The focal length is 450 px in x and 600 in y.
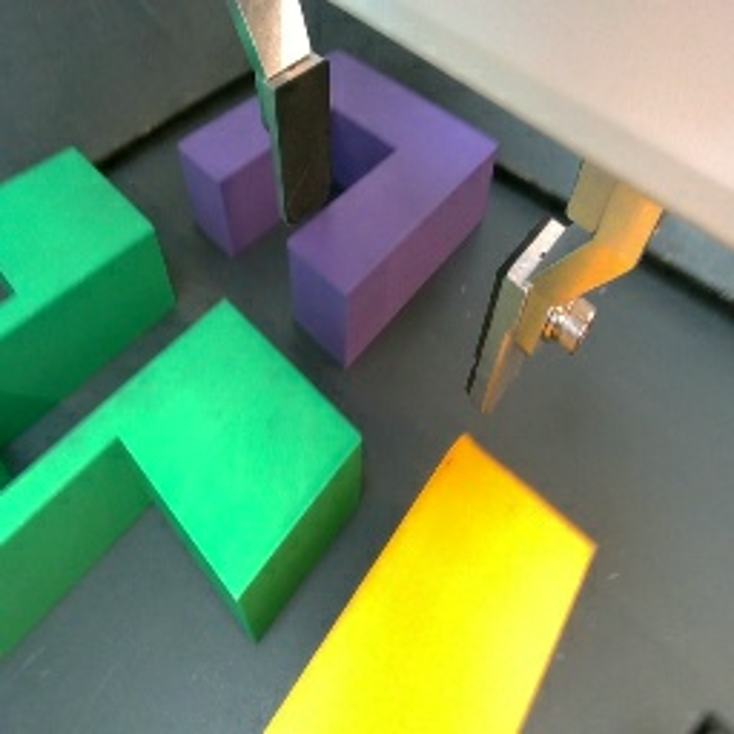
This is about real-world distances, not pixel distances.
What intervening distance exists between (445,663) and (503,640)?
0.013 metres

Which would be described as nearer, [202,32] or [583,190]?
[583,190]

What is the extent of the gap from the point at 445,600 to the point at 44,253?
0.156 m

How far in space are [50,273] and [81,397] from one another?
0.113 ft

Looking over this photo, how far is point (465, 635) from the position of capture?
0.306 ft

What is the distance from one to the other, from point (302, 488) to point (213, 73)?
216mm

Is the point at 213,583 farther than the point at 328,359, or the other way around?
the point at 328,359

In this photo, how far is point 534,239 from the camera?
0.110 meters

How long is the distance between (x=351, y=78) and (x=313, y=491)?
16.8 centimetres

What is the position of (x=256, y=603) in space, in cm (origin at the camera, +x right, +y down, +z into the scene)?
(-2.6, 4.4, 11.2)

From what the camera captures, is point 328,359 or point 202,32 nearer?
point 328,359

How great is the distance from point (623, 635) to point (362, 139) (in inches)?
6.83

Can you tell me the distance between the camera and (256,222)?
20.3 cm

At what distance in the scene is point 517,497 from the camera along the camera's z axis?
109 mm

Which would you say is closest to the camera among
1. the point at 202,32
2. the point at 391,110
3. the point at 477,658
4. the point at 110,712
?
the point at 477,658

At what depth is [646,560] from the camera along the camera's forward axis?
141mm

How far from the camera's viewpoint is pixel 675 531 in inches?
5.75

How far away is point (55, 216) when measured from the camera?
0.539ft

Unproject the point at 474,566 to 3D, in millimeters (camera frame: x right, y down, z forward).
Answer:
(26, 33, 100)

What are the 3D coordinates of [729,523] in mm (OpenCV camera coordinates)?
(124, 38, 148)

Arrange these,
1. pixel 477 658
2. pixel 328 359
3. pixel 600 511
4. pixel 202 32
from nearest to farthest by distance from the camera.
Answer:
pixel 477 658
pixel 600 511
pixel 328 359
pixel 202 32

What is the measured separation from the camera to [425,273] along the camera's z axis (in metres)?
0.193

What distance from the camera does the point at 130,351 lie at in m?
0.174
